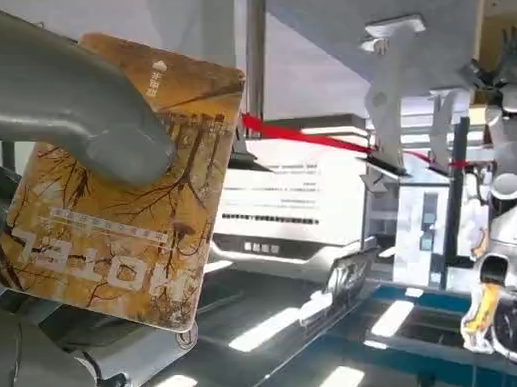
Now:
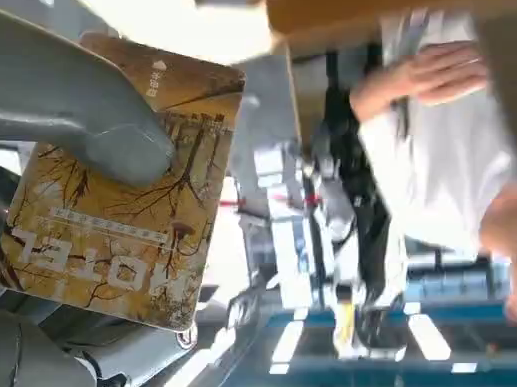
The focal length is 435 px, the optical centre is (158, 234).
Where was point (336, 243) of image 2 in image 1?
[503, 202]
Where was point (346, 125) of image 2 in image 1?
out of view
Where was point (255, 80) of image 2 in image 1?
out of view
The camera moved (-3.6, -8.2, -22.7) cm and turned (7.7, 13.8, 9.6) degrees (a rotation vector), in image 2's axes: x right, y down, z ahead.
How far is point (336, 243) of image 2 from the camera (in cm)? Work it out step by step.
Same point in image 1: (503, 202)
Lens distortion: too large to triangulate
Estimated depth ≈ 180.7 cm
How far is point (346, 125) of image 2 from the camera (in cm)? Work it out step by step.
Same point in image 1: out of view, so can't triangulate
Estimated depth ≈ 187.3 cm
